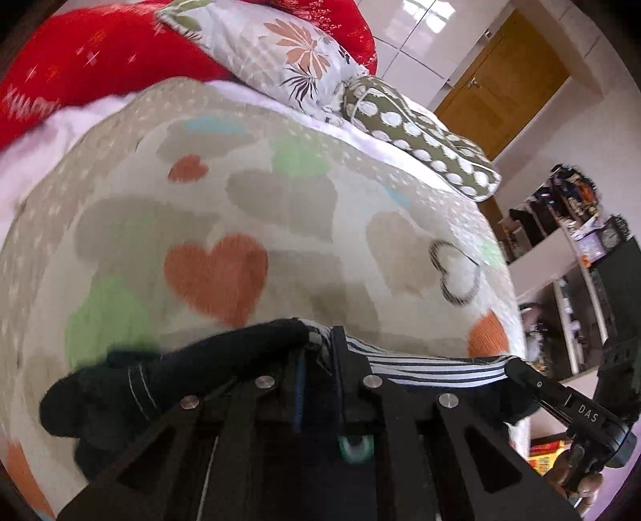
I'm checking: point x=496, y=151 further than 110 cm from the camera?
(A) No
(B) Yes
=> (B) Yes
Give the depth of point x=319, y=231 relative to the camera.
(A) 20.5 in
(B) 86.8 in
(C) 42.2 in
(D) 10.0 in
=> (D) 10.0 in
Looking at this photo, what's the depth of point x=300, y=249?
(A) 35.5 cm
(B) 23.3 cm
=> (B) 23.3 cm
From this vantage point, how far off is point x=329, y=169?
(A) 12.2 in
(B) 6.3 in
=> (A) 12.2 in
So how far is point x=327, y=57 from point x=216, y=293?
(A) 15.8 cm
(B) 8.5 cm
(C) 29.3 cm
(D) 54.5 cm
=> (D) 54.5 cm
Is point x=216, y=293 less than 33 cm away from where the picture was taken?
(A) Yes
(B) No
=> (A) Yes
